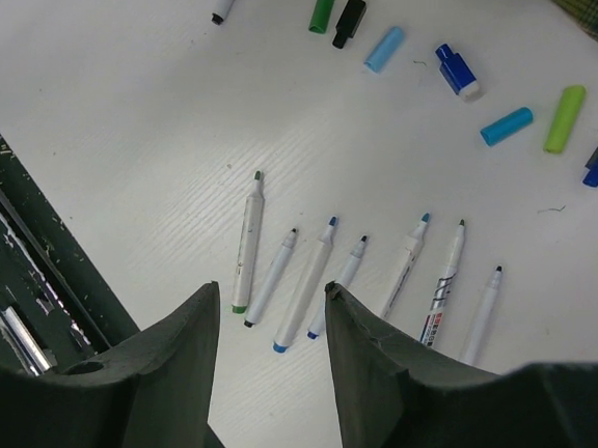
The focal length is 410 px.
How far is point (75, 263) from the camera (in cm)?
37.7
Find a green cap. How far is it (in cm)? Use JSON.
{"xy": [573, 95], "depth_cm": 25.6}
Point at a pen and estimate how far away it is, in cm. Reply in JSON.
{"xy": [444, 285], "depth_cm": 28.2}
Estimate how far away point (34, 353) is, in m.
0.370
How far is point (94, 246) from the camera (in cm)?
35.4
